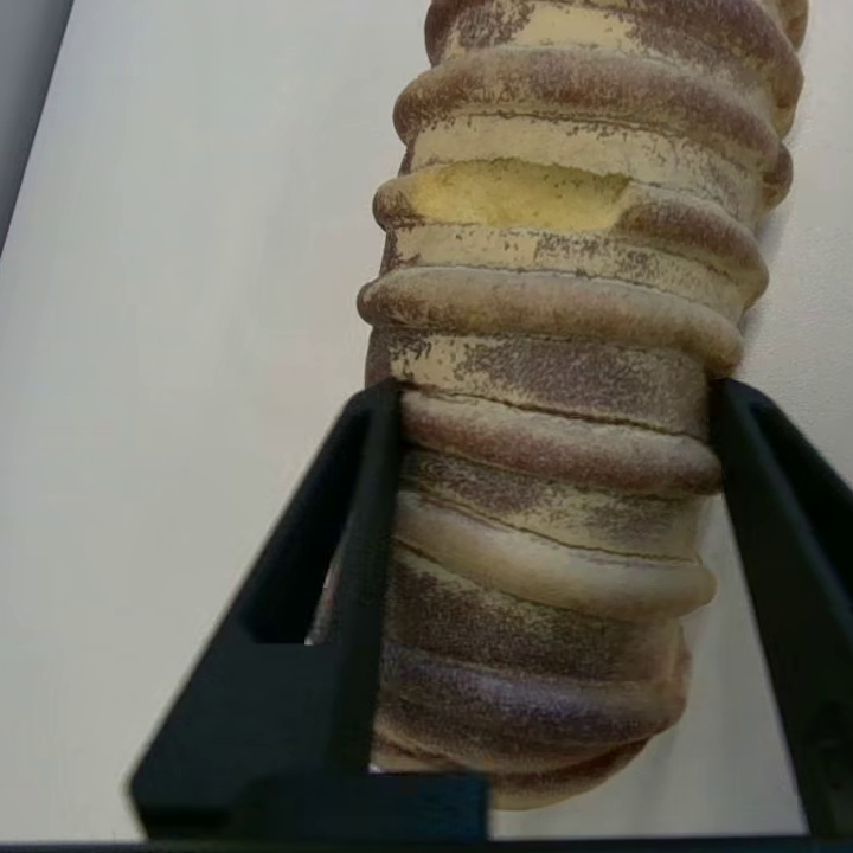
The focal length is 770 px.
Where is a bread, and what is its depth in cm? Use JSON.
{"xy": [596, 110], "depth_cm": 11.1}
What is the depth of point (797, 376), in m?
0.142
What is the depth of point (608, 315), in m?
0.106
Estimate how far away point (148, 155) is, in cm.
18.5
